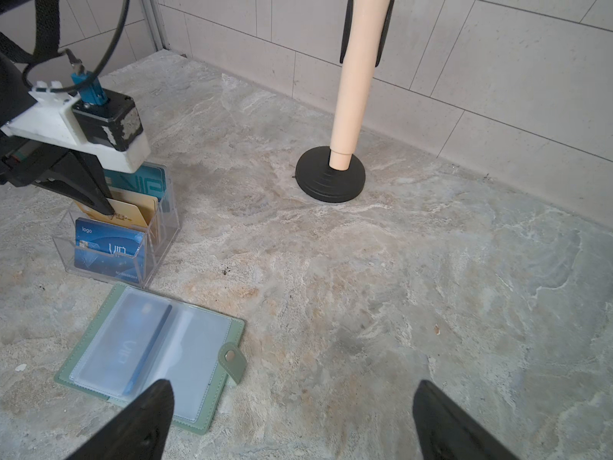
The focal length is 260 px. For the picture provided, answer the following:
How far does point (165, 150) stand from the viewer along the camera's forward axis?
1.450 ft

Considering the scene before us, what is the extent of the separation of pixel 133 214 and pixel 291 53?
44.9 centimetres

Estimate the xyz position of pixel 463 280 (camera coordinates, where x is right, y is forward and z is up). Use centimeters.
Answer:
(20.7, 35.6, -6.4)

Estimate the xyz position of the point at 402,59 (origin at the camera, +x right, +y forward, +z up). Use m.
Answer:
(0.160, 0.473, 0.268)

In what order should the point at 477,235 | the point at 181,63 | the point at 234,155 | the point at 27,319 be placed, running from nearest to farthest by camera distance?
the point at 27,319, the point at 477,235, the point at 234,155, the point at 181,63

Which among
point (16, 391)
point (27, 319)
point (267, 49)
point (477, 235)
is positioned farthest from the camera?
point (267, 49)

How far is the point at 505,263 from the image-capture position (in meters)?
0.380

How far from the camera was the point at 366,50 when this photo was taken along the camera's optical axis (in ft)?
0.881

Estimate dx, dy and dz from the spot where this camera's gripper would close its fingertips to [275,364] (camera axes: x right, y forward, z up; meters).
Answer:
(-0.025, 0.174, -0.078)

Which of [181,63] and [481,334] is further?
[181,63]

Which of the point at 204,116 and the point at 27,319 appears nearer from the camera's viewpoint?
the point at 27,319

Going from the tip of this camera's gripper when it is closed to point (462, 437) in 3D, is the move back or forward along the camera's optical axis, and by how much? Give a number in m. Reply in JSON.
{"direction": "back", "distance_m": 0.026}

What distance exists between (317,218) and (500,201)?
31.1 cm

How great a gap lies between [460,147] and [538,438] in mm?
416

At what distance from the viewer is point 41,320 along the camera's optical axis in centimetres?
25.9

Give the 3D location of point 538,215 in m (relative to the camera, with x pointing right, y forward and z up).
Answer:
(0.369, 0.445, 0.020)

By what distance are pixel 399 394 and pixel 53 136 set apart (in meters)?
0.370

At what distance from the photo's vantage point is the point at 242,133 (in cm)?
48.9

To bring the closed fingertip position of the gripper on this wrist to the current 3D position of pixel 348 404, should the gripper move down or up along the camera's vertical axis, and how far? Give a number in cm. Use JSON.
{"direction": "down", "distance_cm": 10.8}

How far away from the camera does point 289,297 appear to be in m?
0.311

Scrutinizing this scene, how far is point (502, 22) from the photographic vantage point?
39.4 centimetres

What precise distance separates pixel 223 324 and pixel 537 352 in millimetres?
362

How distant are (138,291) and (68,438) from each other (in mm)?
135

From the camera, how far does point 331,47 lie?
513 mm

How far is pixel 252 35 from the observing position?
1.878 ft

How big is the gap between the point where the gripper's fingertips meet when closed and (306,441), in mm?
190

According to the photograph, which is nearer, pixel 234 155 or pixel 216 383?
pixel 216 383
